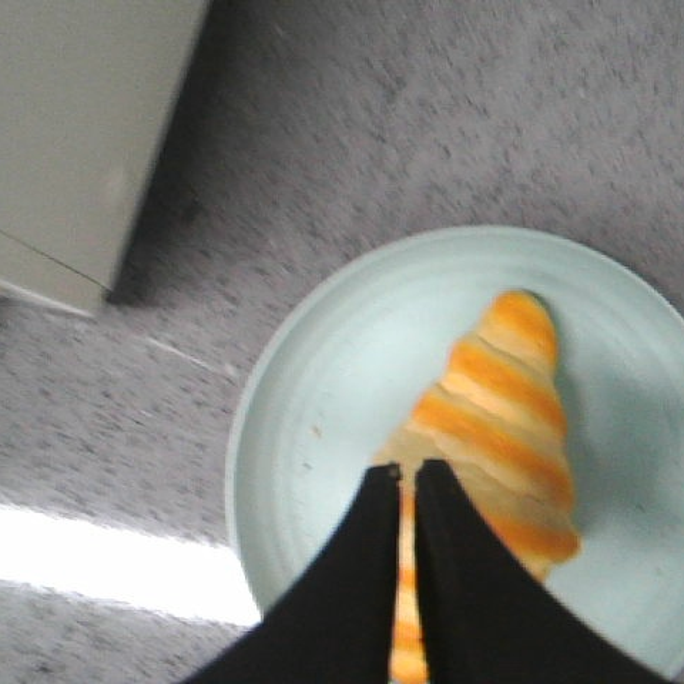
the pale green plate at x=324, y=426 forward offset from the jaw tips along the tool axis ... 163 mm.
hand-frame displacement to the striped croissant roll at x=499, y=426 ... Right: 33 mm, down: 55 mm and forward: 132 mm.
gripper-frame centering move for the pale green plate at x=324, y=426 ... Left: 36 mm and down: 72 mm.
